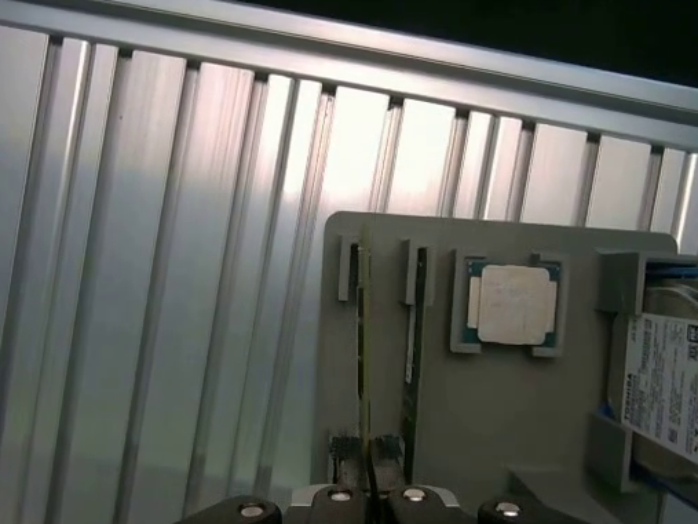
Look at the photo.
(1) What depth would a depth sensor at the camera report for pixel (337, 184)? Give it in inches.
Solution: 13 inches.
(2) What depth would a depth sensor at the camera report for the hard drive seen at (679, 392)? Give it in inches.
Solution: 10 inches.
(3) What depth would a depth sensor at the camera report for pixel (259, 454)? Give it in inches.
Solution: 12 inches.
(4) What depth would a depth sensor at the camera report for pixel (234, 504)? Give it in inches.
Solution: 4 inches.
(5) What depth would a depth sensor at the camera report for pixel (589, 381)? Give it in inches.
Solution: 12 inches.
